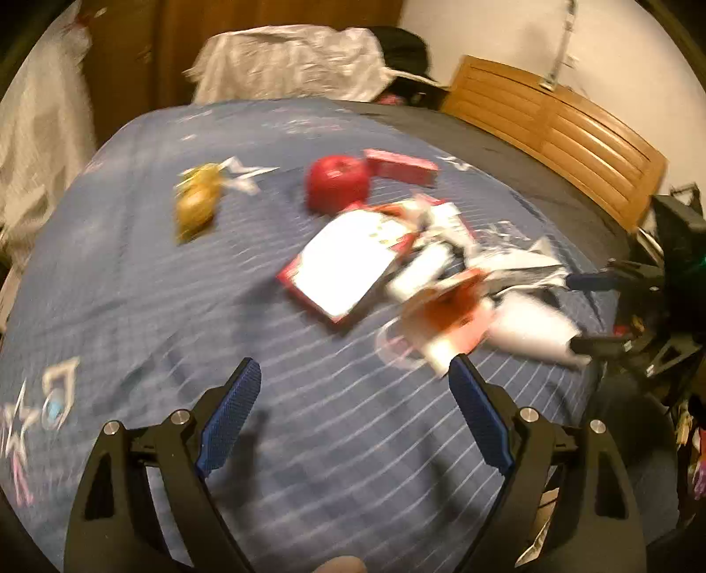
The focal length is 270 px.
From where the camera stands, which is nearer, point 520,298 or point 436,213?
point 520,298

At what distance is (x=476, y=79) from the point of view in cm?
116.1

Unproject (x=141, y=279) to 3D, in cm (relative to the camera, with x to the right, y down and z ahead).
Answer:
(-18.3, -1.2, 17.7)

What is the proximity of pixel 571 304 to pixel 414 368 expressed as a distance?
0.887 feet

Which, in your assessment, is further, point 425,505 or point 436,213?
point 436,213

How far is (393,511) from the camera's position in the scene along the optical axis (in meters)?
0.113

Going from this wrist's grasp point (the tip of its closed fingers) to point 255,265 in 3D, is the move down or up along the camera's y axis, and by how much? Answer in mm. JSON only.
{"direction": "up", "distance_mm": 58}

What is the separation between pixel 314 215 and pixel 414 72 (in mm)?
1738

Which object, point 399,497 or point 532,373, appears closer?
point 399,497

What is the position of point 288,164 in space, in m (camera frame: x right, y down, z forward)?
(-0.107, -0.204, 0.386)

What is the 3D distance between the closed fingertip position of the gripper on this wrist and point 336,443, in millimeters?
52

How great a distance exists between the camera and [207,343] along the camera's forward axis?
0.519ft

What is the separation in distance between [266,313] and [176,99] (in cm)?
189.0

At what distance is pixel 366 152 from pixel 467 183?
233 millimetres

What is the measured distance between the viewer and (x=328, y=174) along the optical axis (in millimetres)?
270

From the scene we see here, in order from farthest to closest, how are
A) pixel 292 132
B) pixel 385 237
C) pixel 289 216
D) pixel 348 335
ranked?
pixel 292 132 > pixel 289 216 > pixel 385 237 > pixel 348 335

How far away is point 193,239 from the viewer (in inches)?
8.72

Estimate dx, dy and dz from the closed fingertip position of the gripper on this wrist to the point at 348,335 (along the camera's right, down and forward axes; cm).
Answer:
(-0.5, -0.5, 5.6)

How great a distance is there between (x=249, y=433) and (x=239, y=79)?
147.6 centimetres

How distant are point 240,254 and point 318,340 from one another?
10.8 cm

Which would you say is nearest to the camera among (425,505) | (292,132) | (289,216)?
(425,505)

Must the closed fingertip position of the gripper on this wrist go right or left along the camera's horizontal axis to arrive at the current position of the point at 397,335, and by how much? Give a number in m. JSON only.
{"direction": "right", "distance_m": 0.030}

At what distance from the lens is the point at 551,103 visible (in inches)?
33.85

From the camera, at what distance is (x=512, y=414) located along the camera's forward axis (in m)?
0.070

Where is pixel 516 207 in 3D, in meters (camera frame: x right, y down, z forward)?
(0.336, -0.180, 0.477)

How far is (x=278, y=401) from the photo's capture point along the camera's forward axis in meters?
0.146

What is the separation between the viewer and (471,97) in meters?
1.243
